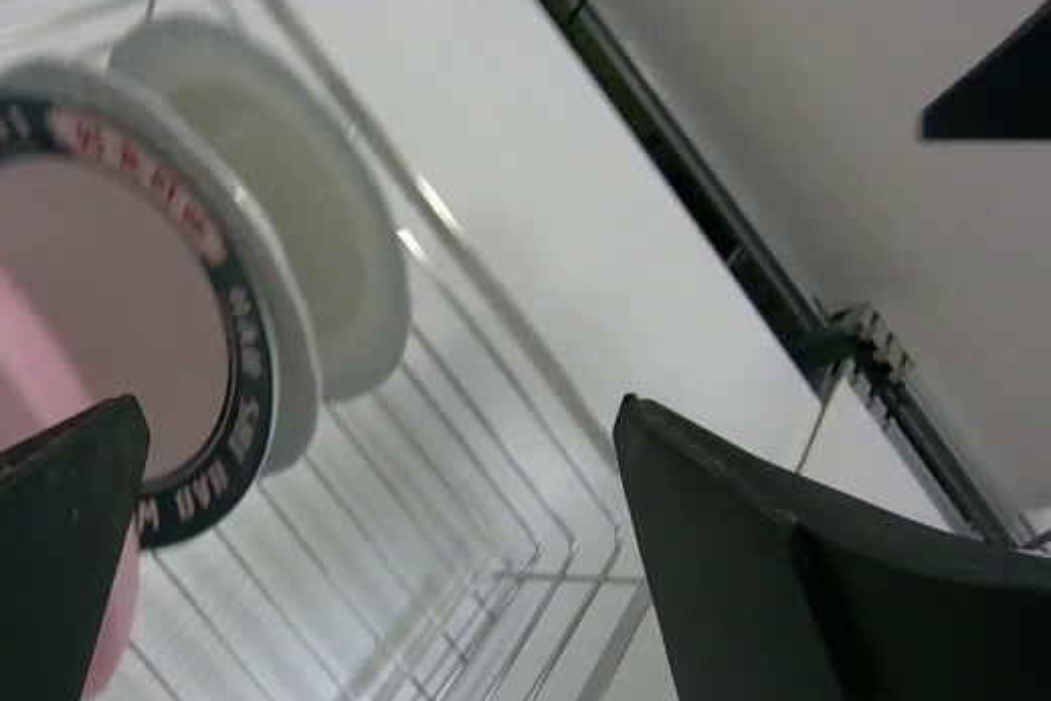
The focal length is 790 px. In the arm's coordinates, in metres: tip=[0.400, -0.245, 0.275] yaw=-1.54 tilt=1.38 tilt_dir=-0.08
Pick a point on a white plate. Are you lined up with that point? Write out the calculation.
White plate: at (300, 215)
Going straight down, the gripper lands at: (81, 593)
Offset right in the picture ≈ 0.029 m
Offset up in the picture ≈ 0.125 m
Picture right, in the arm's axes = (cos(yaw), sin(yaw)) = (cos(-1.54), sin(-1.54)) = (0.031, -1.000)
Picture up, in the arm's axes = (-sin(yaw), cos(yaw)) = (1.000, 0.031)
Move = offset right × picture right + offset up × picture up = 0.029 × (0.031, -1.000) + 0.125 × (1.000, 0.031) = (0.126, -0.025) m
New position = tip + move = (0.400, -0.245) + (0.126, -0.025) = (0.526, -0.270) m
Length of the move = √(0.126² + (-0.025)²) = 0.128 m
Lined up (within 0.02 m)? 0.128 ≥ 0.02, so no
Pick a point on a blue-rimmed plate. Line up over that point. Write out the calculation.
Blue-rimmed plate: at (102, 306)
Going straight down, the gripper lands at: (81, 593)
Offset right in the picture ≈ -0.030 m (measured parallel to the ground, though from here the point appears right of the landing spot)
Offset up in the picture ≈ 0.087 m
Picture right, in the arm's axes = (cos(yaw), sin(yaw)) = (cos(-1.54), sin(-1.54)) = (0.031, -1.000)
Picture up, in the arm's axes = (-sin(yaw), cos(yaw)) = (1.000, 0.031)
Move = offset right × picture right + offset up × picture up = -0.030 × (0.031, -1.000) + 0.087 × (1.000, 0.031) = (0.086, 0.033) m
New position = tip + move = (0.400, -0.245) + (0.086, 0.033) = (0.486, -0.212) m
Length of the move = √(0.086² + 0.033²) = 0.092 m
Lined up before the move (within 0.02 m)? 0.092 ≥ 0.02, so no
